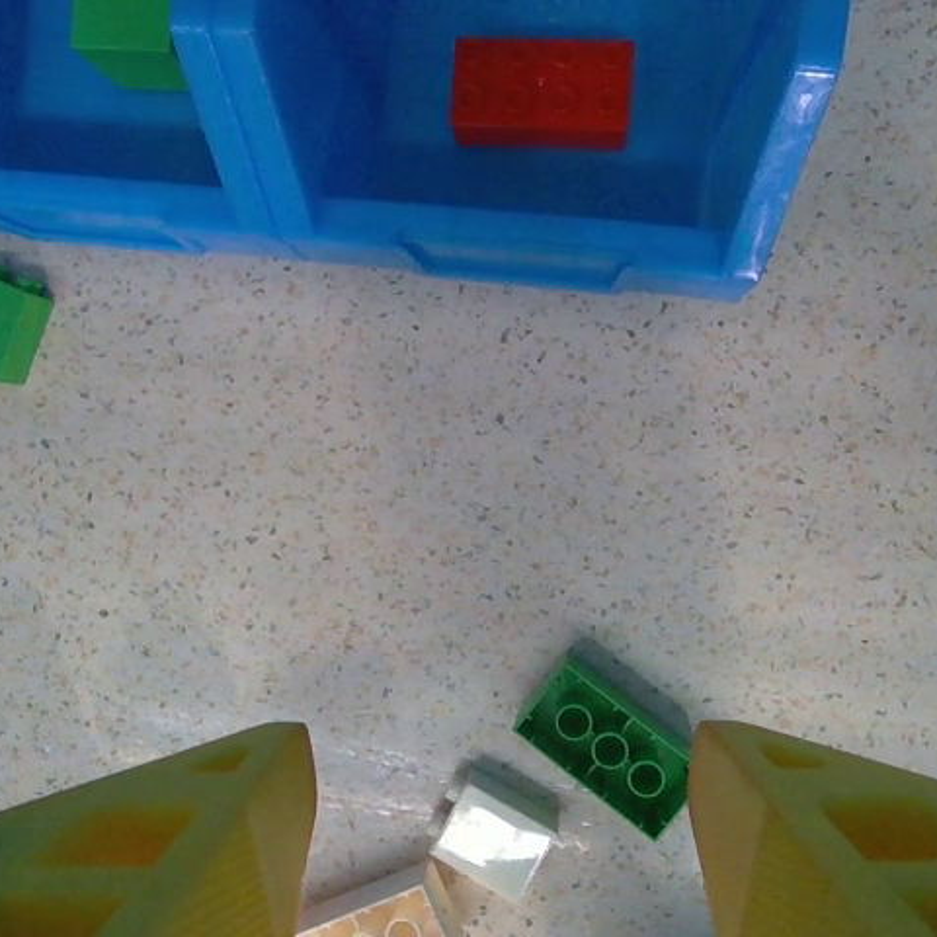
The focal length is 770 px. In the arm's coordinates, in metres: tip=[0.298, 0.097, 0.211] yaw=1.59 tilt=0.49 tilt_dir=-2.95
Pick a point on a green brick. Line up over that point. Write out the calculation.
Green brick: pixel (604, 742)
Spot straight below the gripper: (547, 580)
Gap right in the picture ≈ 0.020 m
Gap up in the picture ≈ -0.057 m
Picture right, in the arm's axes = (cos(yaw), sin(yaw)) = (cos(1.59), sin(1.59)) = (-0.019, 1.000)
Picture up, in the arm's axes = (-sin(yaw), cos(yaw)) = (-1.000, -0.019)
Move = gap right × picture right + gap up × picture up = 0.020 × (-0.019, 1.000) + (-0.057) × (-1.000, -0.019) = (0.057, 0.021) m
Target = tip + move = (0.298, 0.097) + (0.057, 0.021) = (0.355, 0.118) m
Length of the move = √(0.057² + 0.021²) = 0.061 m
Lined up before the move (within 0.02 m)? 0.061 ≥ 0.02, so no
